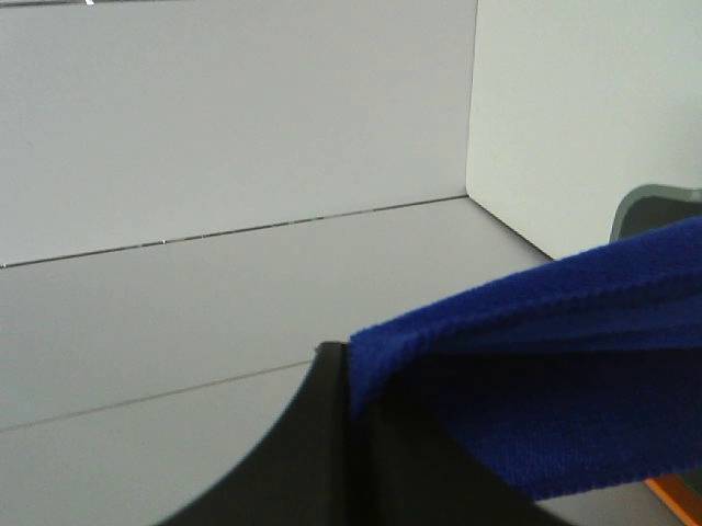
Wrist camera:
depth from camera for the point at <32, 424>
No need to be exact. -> 64 cm.
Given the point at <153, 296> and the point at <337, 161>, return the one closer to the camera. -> The point at <153, 296>.
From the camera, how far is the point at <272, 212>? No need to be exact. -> 106 cm.
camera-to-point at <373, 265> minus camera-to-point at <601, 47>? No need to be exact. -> 22 cm.
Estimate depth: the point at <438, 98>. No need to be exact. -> 104 cm.
